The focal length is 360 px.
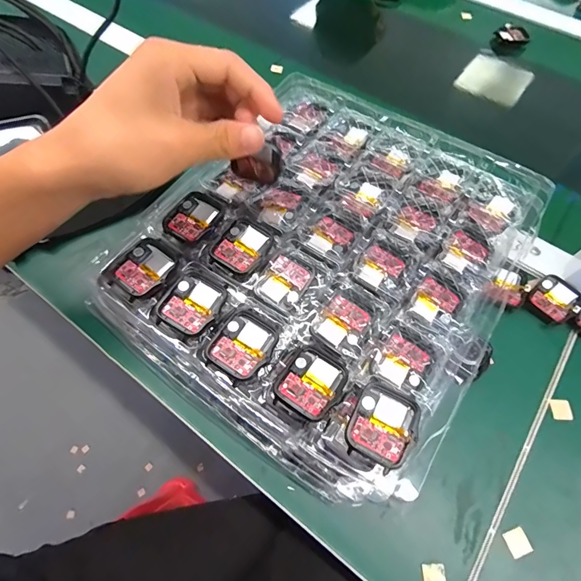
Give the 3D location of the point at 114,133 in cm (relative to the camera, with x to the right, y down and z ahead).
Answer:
(-9.8, -8.8, 20.1)

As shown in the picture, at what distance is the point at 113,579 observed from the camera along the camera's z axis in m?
0.371

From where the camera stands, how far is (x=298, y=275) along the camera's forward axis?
0.903 feet

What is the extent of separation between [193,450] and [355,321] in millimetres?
836

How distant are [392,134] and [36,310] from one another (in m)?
1.168

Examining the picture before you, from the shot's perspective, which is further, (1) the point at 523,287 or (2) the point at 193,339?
(1) the point at 523,287

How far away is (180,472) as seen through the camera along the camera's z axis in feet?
2.969

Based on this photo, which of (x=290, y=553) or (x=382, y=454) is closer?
(x=382, y=454)

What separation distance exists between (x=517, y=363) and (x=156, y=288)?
30.2 centimetres

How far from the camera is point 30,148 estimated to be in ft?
0.692

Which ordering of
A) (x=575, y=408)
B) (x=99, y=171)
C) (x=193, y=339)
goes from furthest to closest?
(x=575, y=408) > (x=193, y=339) > (x=99, y=171)

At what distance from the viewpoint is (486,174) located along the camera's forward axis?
31.5 cm

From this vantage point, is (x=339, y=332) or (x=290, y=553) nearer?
(x=339, y=332)

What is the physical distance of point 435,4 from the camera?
38.17 inches

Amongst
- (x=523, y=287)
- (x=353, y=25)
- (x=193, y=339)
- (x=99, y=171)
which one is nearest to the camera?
(x=99, y=171)

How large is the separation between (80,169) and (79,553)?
0.412m

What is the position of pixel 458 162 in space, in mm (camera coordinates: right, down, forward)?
(151, -115, 321)

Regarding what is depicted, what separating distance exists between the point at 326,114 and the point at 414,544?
0.368 m

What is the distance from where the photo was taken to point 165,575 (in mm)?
375

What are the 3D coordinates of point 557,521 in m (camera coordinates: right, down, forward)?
(0.194, 0.168, 0.261)

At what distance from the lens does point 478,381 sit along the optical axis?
0.990ft

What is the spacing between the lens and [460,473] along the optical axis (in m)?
0.271

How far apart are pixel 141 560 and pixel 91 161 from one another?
1.339ft
